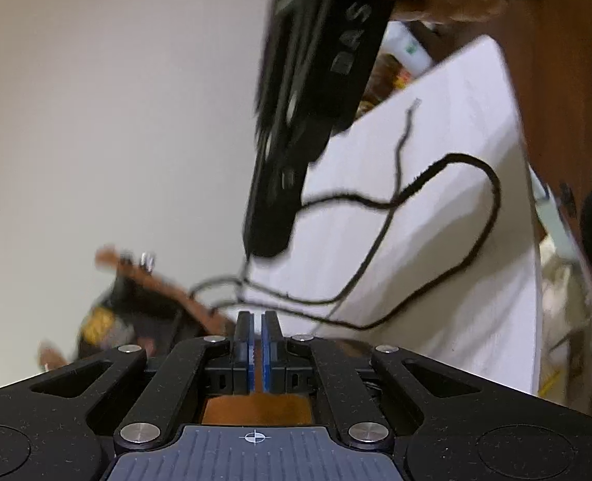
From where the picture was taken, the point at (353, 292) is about 12 inches away.
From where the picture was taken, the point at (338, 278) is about 13 inches away.
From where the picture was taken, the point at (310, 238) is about 16 inches away.
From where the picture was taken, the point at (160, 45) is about 38 inches away.
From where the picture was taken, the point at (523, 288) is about 7 inches away.
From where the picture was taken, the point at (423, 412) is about 3 inches away.
